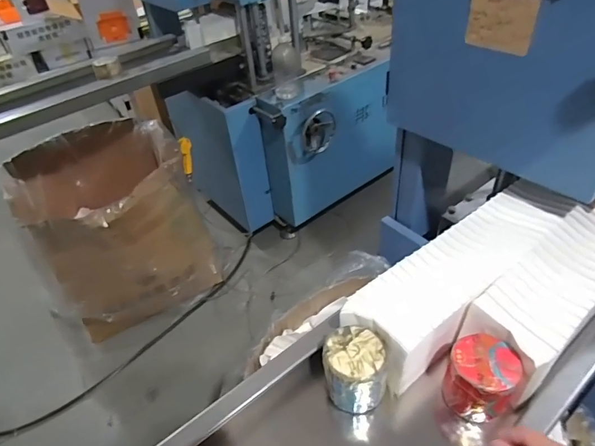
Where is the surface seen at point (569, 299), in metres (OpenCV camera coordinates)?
(0.378, 0.106, 0.587)

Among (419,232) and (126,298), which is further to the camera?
(126,298)

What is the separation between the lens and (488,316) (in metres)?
0.578

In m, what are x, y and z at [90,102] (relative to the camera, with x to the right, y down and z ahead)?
(-0.741, -0.431, 1.500)

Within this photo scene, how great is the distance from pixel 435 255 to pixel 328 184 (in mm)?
1320

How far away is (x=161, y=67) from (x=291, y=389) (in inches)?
51.01

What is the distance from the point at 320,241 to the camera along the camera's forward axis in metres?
2.171

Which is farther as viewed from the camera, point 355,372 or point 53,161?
point 53,161

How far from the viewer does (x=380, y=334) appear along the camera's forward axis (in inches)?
22.99

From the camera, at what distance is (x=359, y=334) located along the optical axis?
1.931 ft

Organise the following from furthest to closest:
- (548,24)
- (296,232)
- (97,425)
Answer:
(296,232)
(97,425)
(548,24)

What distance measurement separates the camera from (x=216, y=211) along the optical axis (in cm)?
234.4

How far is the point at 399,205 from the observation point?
3.354 ft

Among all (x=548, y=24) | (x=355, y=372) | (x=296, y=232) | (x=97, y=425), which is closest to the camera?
(x=355, y=372)

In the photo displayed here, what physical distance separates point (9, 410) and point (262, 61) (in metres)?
1.702

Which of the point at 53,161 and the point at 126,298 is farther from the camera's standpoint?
the point at 53,161

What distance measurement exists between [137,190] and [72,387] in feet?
2.878

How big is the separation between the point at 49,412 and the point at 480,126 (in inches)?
71.01

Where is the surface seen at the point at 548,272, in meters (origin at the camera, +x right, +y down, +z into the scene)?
(0.369, 0.073, 0.620)

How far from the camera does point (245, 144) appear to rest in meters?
1.765

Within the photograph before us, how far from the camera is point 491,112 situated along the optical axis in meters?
0.773

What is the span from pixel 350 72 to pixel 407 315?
1.419m

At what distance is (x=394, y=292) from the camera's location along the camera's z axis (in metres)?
0.610
